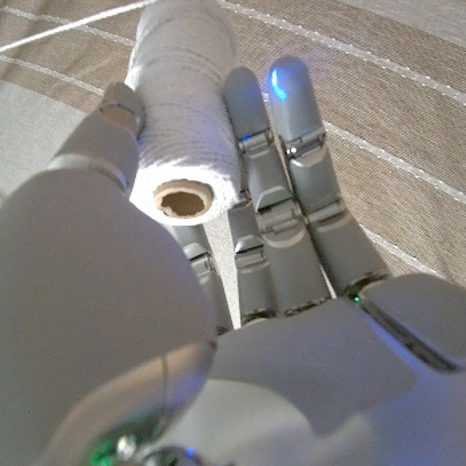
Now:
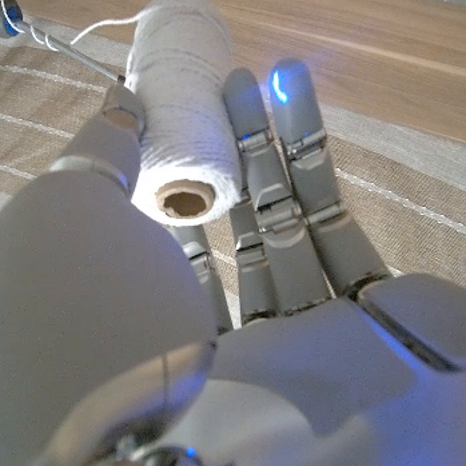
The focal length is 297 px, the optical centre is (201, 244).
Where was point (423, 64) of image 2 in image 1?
out of view
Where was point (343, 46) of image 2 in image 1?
out of view
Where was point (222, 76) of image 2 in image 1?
moved
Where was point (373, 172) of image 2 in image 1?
out of view
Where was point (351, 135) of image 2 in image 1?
out of view
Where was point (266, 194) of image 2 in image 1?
moved
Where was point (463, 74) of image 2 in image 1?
out of view
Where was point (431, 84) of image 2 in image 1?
out of view
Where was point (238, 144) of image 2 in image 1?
moved
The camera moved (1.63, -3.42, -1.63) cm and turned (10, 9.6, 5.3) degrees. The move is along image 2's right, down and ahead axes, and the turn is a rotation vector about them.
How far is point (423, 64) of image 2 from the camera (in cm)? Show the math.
Match in image 1: out of view, so can't triangulate
Depth ≈ 36.0 cm
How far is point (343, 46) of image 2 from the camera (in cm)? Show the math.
Match in image 1: out of view, so can't triangulate
Depth ≈ 38.2 cm
